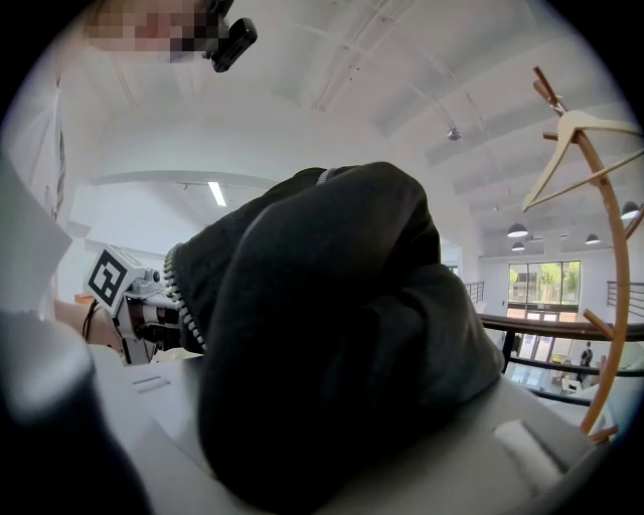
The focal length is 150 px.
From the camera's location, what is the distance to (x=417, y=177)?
2489 mm

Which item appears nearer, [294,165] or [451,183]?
[294,165]

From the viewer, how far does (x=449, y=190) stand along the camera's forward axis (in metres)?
3.215

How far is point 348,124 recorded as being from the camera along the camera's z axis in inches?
69.65

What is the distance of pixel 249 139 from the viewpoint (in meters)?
1.259

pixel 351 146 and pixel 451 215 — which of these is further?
pixel 451 215

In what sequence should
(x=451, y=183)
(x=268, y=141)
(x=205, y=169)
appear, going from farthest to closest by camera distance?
(x=451, y=183), (x=268, y=141), (x=205, y=169)

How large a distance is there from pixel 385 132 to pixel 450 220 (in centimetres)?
276.9

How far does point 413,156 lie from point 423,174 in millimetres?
437

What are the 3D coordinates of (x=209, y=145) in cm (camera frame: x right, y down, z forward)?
(-111.5, -114.3, 109.7)

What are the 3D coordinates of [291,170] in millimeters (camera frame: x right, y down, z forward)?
(-326, -957, 1475)

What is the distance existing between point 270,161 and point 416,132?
2686mm

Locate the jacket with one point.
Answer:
(332, 333)

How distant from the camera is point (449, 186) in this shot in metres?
3.239

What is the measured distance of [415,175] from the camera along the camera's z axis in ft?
8.061

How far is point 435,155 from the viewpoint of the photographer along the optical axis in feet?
8.107

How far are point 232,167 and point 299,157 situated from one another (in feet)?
2.351

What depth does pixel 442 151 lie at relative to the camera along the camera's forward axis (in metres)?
2.297
